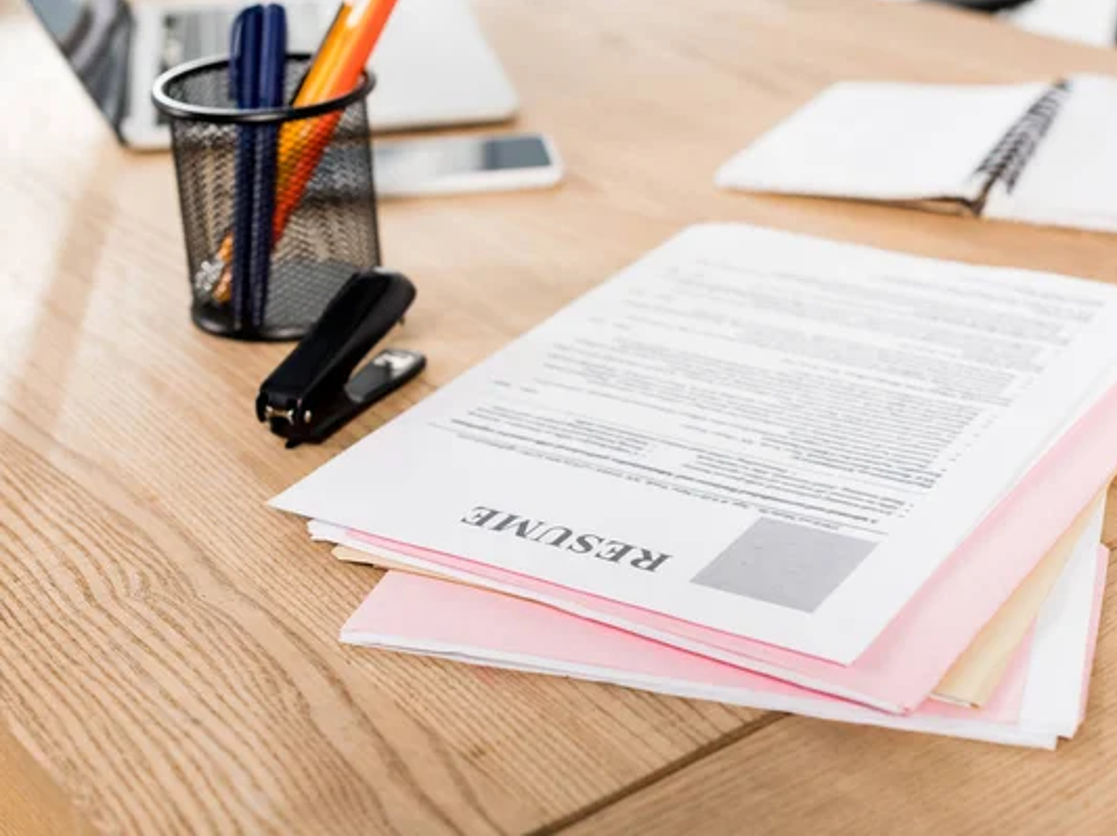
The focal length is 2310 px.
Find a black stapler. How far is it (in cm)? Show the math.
Position in the image: (336, 357)
Edges: (281, 436), (407, 281)
Span in the image = √((407 - 281)² + (436 - 281)²) = 200 px
Real span ≈ 8.1 cm
Distance = focal length · real span / span in the image = 2310 · 8.1 / 200 = 93.6 cm
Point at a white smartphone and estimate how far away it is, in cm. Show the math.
Position in the image: (466, 164)
Edges: (376, 168), (560, 162)
Span in the image = √((560 - 376)² + (168 - 162)²) = 184 px
Real span ≈ 9.4 cm
Distance = focal length · real span / span in the image = 2310 · 9.4 / 184 = 118.0 cm
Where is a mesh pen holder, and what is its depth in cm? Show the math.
Position in the image: (290, 179)
Edges: (225, 59), (292, 338)
Span in the image = √((292 - 225)² + (338 - 59)²) = 287 px
Real span ≈ 12.4 cm
Distance = focal length · real span / span in the image = 2310 · 12.4 / 287 = 99.8 cm
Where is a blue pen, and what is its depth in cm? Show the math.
Position in the image: (246, 154)
Edges: (242, 325), (246, 7)
Span in the image = √((246 - 242)² + (325 - 7)²) = 318 px
Real span ≈ 13.5 cm
Distance = focal length · real span / span in the image = 2310 · 13.5 / 318 = 98.1 cm
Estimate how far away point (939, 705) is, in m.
0.762
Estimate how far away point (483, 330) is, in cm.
101.0
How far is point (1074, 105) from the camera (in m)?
1.222
